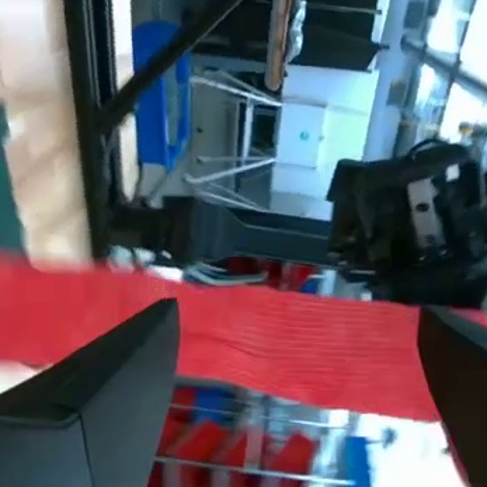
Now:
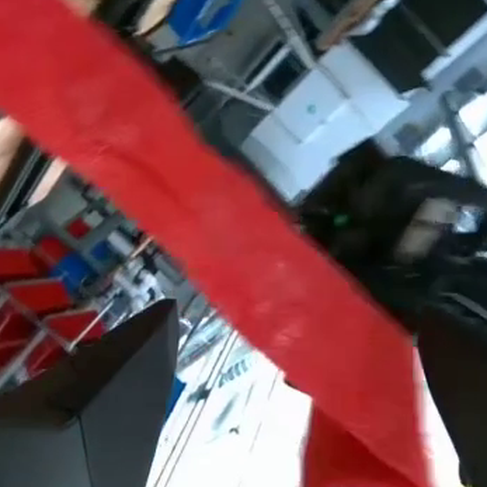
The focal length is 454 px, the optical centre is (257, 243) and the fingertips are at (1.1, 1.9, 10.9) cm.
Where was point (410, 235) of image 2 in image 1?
[418, 219]
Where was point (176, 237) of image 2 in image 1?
[229, 366]
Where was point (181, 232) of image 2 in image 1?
[231, 360]
